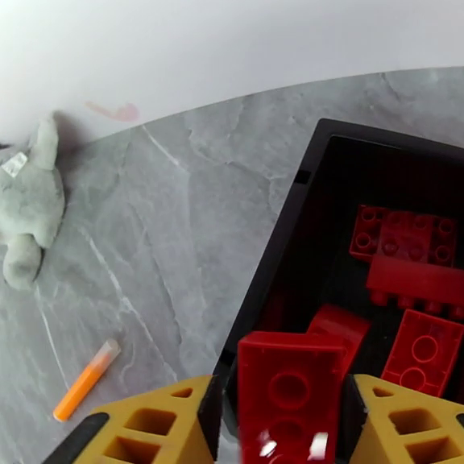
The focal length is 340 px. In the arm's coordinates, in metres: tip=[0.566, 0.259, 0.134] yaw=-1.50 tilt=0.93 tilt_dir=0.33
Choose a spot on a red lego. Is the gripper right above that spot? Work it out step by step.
Red lego: pixel (421, 359)
Going straight down, the gripper lands at: (286, 390)
Gap right in the image ~ 0.044 m
Gap up in the image ~ 0.004 m
Image right, in the arm's axes = (cos(yaw), sin(yaw)) = (cos(-1.50), sin(-1.50)) = (0.071, -0.997)
Image up, in the arm's axes = (-sin(yaw), cos(yaw)) = (0.997, 0.071)
Move = gap right * image right + gap up * image up = 0.044 * (0.071, -0.997) + 0.004 * (0.997, 0.071) = (0.007, -0.044) m
Target = tip + move = (0.566, 0.259) + (0.007, -0.044) = (0.573, 0.215) m
Length of the move = sqrt(0.007**2 + (-0.044)**2) = 0.045 m
Lined up (within 0.02 m)? 0.045 >= 0.02, so no
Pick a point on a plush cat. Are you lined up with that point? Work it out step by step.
Plush cat: pixel (14, 209)
Going straight down, the gripper lands at: (286, 390)
Gap right in the image ~ -0.323 m
Gap up in the image ~ 0.135 m
Image right, in the arm's axes = (cos(yaw), sin(yaw)) = (cos(-1.50), sin(-1.50)) = (0.071, -0.997)
Image up, in the arm's axes = (-sin(yaw), cos(yaw)) = (0.997, 0.071)
Move = gap right * image right + gap up * image up = -0.323 * (0.071, -0.997) + 0.135 * (0.997, 0.071) = (0.112, 0.332) m
Target = tip + move = (0.566, 0.259) + (0.112, 0.332) = (0.678, 0.591) m
Length of the move = sqrt(0.112**2 + 0.332**2) = 0.350 m
Lined up (within 0.02 m)? 0.350 >= 0.02, so no
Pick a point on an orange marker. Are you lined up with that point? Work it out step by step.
Orange marker: pixel (108, 352)
Going straight down, the gripper lands at: (286, 390)
Gap right in the image ~ -0.195 m
Gap up in the image ~ 0.007 m
Image right, in the arm's axes = (cos(yaw), sin(yaw)) = (cos(-1.50), sin(-1.50)) = (0.071, -0.997)
Image up, in the arm's axes = (-sin(yaw), cos(yaw)) = (0.997, 0.071)
Move = gap right * image right + gap up * image up = -0.195 * (0.071, -0.997) + 0.007 * (0.997, 0.071) = (-0.007, 0.195) m
Target = tip + move = (0.566, 0.259) + (-0.007, 0.195) = (0.559, 0.454) m
Length of the move = sqrt((-0.007)**2 + 0.195**2) = 0.195 m
Lined up (within 0.02 m)? 0.195 >= 0.02, so no
